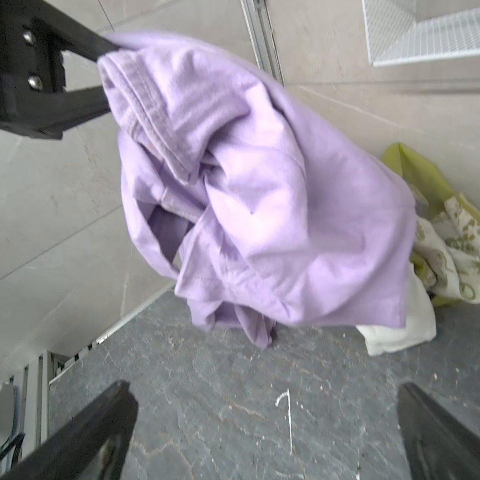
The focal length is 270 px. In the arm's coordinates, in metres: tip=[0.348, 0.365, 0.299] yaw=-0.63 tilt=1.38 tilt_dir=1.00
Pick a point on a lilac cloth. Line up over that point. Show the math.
Lilac cloth: pixel (285, 215)
Going straight down, the gripper lands: below the image
Offset right in the image ≈ 0.015 m
Offset up in the image ≈ 0.081 m
Image right, in the arm's axes = (cos(yaw), sin(yaw)) = (cos(-0.63), sin(-0.63)) = (0.808, -0.589)
Image up, in the arm's axes = (-sin(yaw), cos(yaw)) = (0.589, 0.808)
Move = offset right * image right + offset up * image up = 0.015 * (0.808, -0.589) + 0.081 * (0.589, 0.808) = (0.060, 0.057) m
Goal = tip + move = (0.348, 0.365) + (0.060, 0.057) = (0.408, 0.422) m
Length of the move = sqrt(0.060^2 + 0.057^2) = 0.083 m
Lined up before the move (within 0.02 m)? 0.083 >= 0.02, so no
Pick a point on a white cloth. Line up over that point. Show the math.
White cloth: pixel (384, 339)
Going straight down, the gripper lands: below the image
Offset right in the image ≈ 0.089 m
Offset up in the image ≈ 0.150 m
Image right, in the arm's axes = (cos(yaw), sin(yaw)) = (cos(-0.63), sin(-0.63)) = (0.808, -0.589)
Image up, in the arm's axes = (-sin(yaw), cos(yaw)) = (0.589, 0.808)
Move = offset right * image right + offset up * image up = 0.089 * (0.808, -0.589) + 0.150 * (0.589, 0.808) = (0.160, 0.069) m
Goal = tip + move = (0.348, 0.365) + (0.160, 0.069) = (0.508, 0.434) m
Length of the move = sqrt(0.160^2 + 0.069^2) = 0.174 m
Lined up before the move (within 0.02 m)? 0.174 >= 0.02, so no
